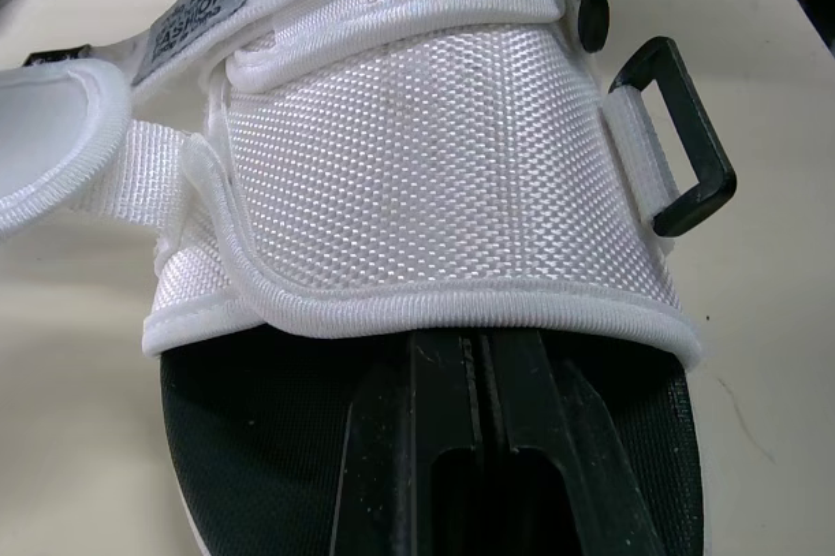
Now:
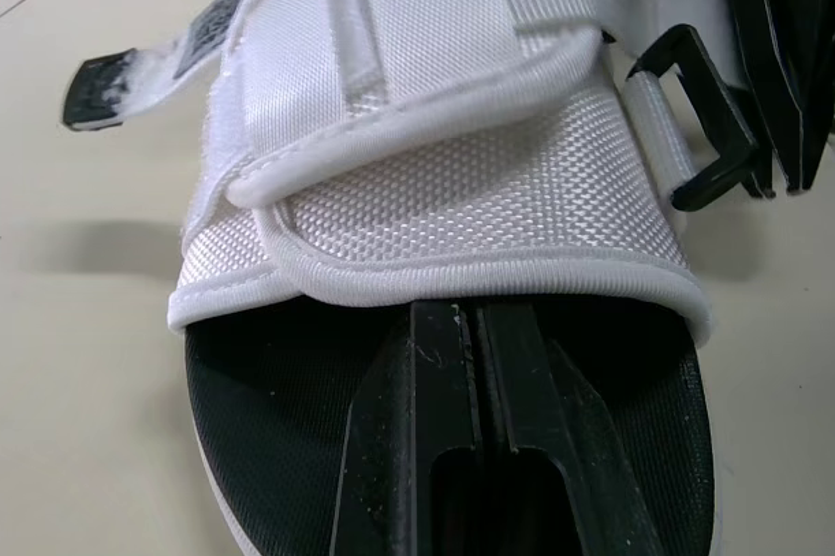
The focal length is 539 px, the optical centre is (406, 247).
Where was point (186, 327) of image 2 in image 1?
on the gripper
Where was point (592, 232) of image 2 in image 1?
moved
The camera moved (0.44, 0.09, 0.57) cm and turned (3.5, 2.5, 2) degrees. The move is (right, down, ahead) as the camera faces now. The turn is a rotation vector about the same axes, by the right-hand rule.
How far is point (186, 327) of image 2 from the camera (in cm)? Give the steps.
Match in image 1: it moves with the camera, so can't triangulate
Estimated depth ~ 10.8 cm
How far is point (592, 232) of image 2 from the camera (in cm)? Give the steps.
Match in image 1: it moved, so can't triangulate
Estimated depth ~ 8.2 cm
